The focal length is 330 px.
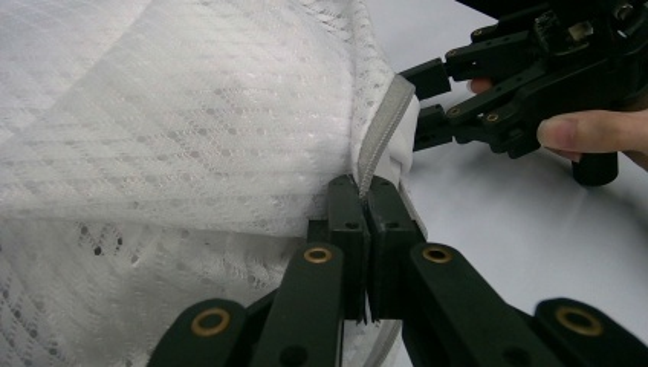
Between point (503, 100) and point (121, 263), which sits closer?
point (121, 263)

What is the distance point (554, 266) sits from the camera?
0.18m

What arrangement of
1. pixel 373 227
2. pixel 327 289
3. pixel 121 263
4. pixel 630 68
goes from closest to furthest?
pixel 327 289 < pixel 373 227 < pixel 121 263 < pixel 630 68

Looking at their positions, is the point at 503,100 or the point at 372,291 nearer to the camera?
the point at 372,291

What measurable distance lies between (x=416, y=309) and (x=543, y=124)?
0.14 meters

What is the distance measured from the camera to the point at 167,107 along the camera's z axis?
11.8 centimetres

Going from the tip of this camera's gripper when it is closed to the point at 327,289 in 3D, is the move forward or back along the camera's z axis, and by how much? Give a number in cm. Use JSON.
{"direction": "back", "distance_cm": 5.1}

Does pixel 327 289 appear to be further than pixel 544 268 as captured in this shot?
No

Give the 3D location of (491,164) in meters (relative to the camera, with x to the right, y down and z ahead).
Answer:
(0.111, -0.013, 0.219)

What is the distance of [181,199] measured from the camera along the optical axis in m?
0.10

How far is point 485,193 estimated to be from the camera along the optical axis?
0.666ft

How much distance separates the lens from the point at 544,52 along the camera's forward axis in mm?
160

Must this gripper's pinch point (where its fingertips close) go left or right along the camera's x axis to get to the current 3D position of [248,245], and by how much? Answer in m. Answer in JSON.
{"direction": "left", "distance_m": 0.036}

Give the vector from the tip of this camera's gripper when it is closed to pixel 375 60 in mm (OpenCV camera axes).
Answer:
(12, -56, 34)

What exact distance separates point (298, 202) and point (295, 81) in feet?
0.16

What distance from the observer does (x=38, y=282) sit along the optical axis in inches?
4.05

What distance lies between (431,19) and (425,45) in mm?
57

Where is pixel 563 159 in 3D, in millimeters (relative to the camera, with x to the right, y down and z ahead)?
(168, -17, 232)

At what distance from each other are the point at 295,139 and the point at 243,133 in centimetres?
1.7

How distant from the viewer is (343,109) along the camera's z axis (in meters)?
0.13

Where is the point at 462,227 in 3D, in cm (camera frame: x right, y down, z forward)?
(7.7, 2.4, 18.6)

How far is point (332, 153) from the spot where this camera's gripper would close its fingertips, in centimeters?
1.4

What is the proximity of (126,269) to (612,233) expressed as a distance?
25.1cm

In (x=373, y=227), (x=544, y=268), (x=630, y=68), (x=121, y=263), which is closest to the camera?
(x=373, y=227)

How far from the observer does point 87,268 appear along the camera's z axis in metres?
0.10

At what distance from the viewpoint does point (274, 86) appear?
122 mm

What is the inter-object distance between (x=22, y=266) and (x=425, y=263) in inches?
4.80
